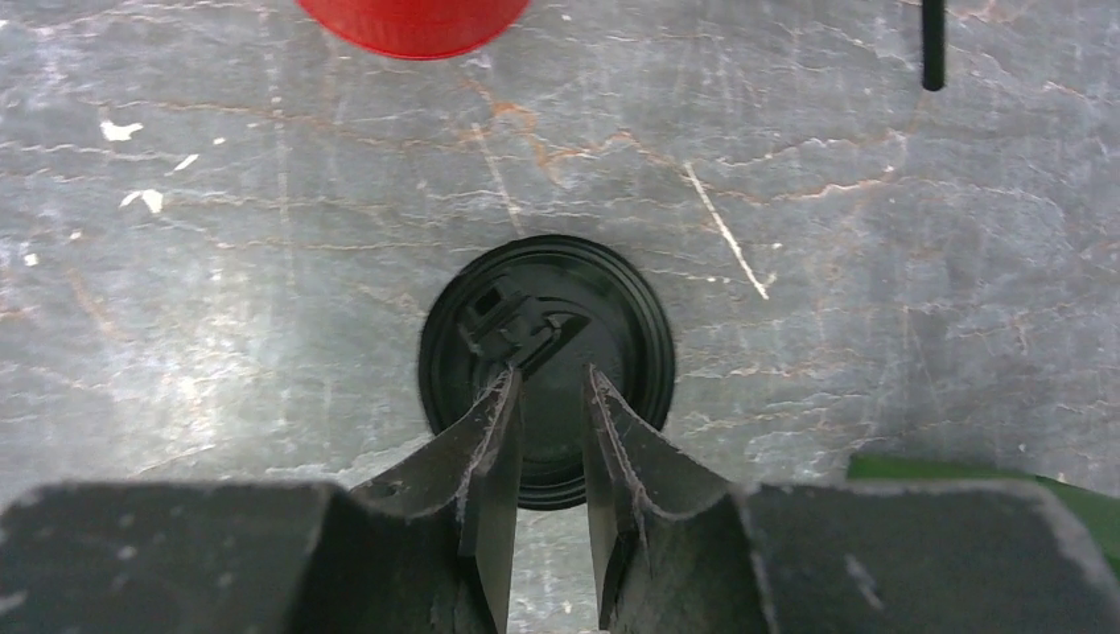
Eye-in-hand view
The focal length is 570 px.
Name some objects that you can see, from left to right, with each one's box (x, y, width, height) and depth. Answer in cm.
- black plastic lid: [419, 235, 256, 275], 20.1 cm
- black stick: [922, 0, 24, 91], 24.5 cm

